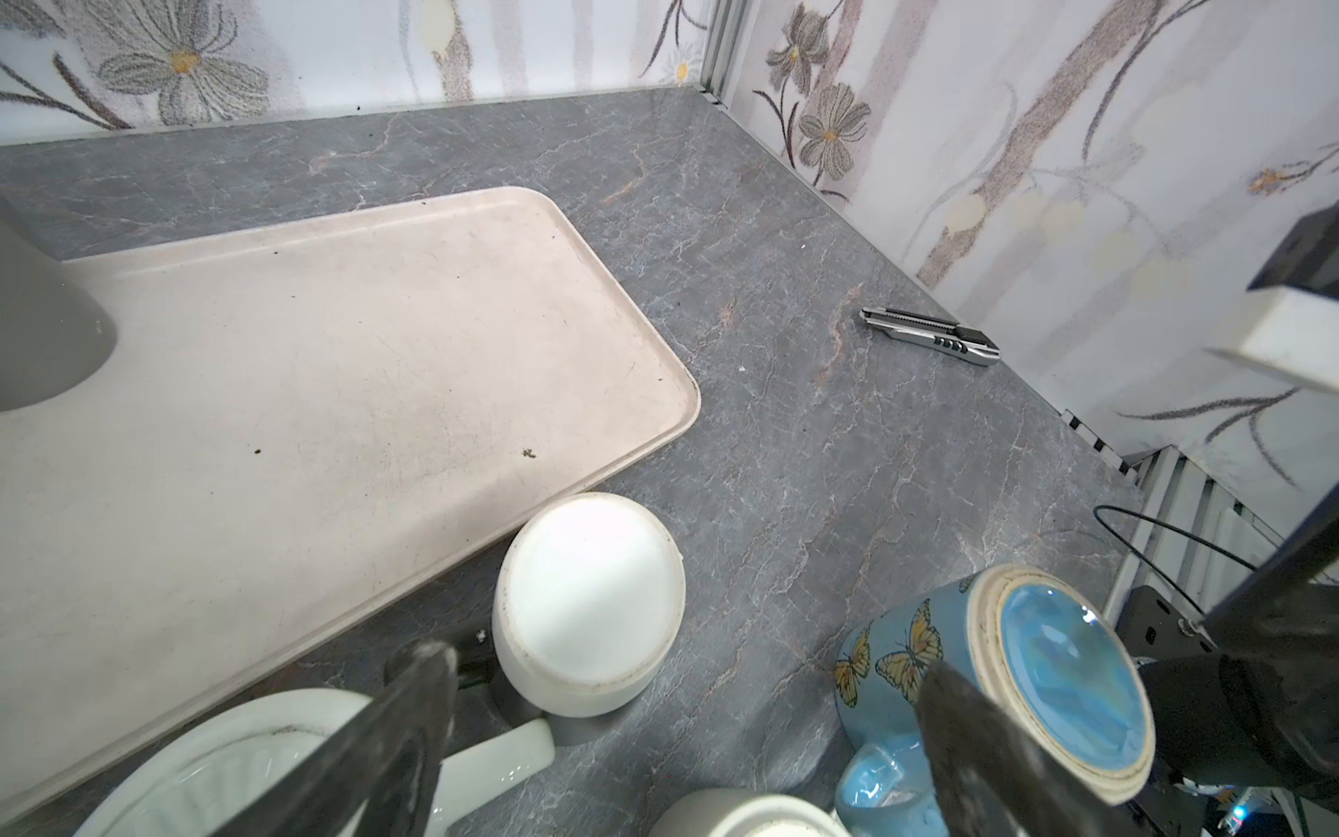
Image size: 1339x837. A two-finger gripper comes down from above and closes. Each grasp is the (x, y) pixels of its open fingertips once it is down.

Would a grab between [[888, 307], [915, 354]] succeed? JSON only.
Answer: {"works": true}

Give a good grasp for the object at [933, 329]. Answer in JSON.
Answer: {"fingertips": [[921, 309], [937, 364]]}

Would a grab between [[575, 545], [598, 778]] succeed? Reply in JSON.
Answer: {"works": false, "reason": "finger_hits_object"}

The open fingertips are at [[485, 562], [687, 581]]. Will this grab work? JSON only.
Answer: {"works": true}

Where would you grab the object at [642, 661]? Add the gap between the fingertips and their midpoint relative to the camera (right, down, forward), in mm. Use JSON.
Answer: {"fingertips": [[483, 568], [686, 654]], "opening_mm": 90, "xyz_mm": [-41, 76, 192]}

